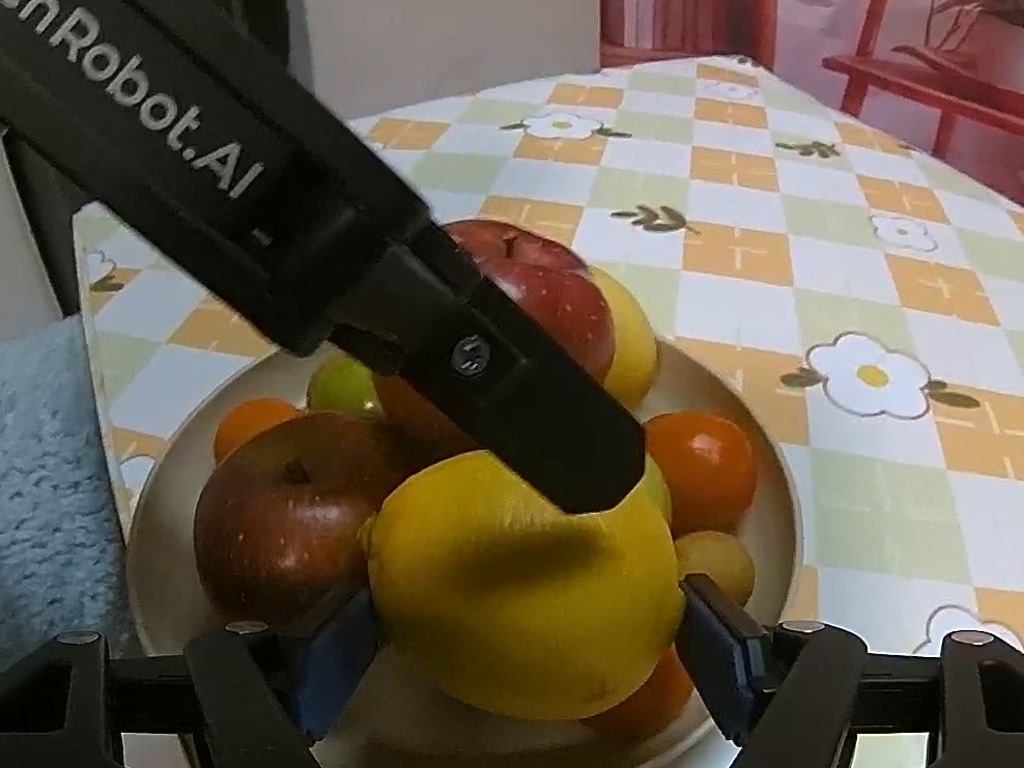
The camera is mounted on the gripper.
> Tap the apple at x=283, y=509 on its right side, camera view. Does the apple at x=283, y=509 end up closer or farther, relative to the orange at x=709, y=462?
Farther
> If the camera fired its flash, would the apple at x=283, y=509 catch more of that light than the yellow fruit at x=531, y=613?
No
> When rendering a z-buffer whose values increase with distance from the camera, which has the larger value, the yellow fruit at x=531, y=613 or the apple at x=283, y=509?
The apple
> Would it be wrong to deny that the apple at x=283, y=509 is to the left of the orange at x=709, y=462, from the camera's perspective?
Yes
